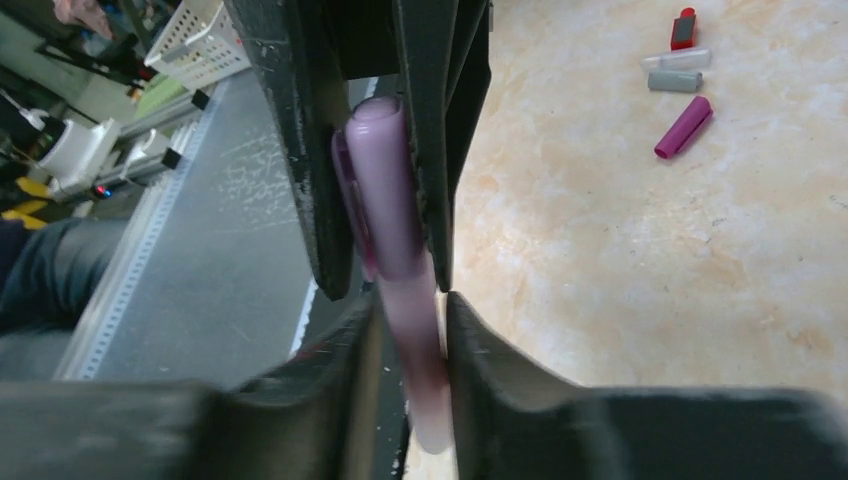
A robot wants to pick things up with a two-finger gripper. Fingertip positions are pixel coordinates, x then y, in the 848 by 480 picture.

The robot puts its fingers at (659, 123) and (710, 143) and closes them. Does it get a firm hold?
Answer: Yes

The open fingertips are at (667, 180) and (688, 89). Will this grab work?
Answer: No

